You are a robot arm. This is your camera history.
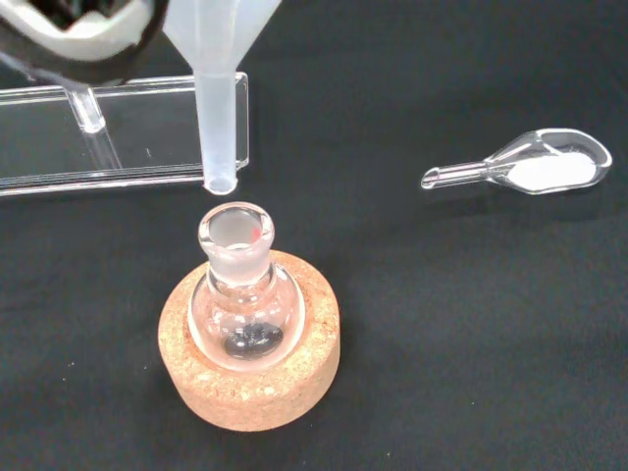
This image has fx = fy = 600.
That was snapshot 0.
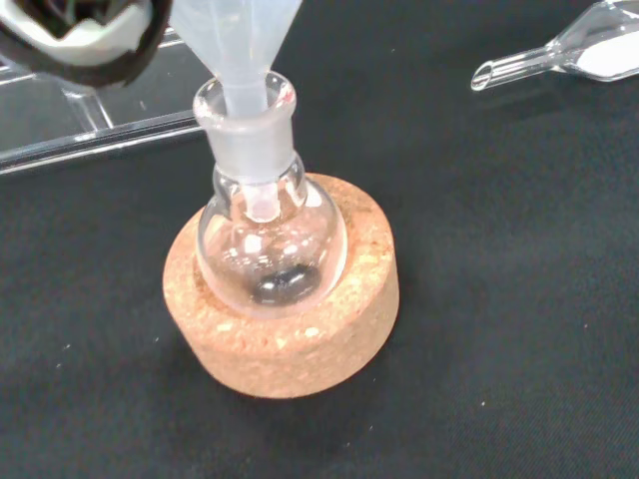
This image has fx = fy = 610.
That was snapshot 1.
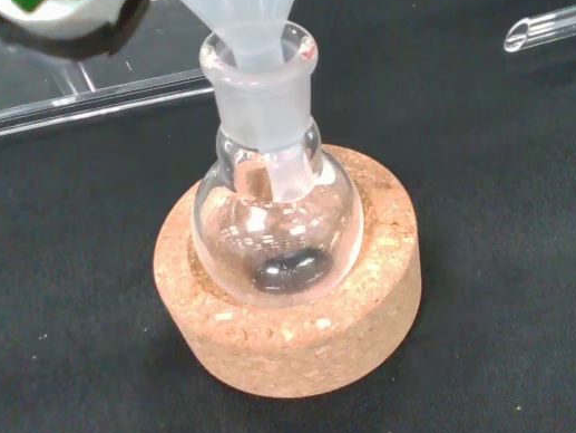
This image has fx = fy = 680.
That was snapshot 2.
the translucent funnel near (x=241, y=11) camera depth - 5 inches.
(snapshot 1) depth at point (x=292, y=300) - 7 inches.
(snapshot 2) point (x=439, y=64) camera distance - 11 inches.
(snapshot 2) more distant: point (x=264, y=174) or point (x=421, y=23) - Point (x=421, y=23).
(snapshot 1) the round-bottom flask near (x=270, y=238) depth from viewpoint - 7 inches.
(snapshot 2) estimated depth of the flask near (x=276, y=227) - 7 inches.
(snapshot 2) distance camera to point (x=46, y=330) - 9 inches.
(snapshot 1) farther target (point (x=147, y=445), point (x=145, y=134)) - Point (x=145, y=134).
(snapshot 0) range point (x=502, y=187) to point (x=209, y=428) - 8 inches.
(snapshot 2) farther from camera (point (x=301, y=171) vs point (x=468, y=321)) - Point (x=468, y=321).
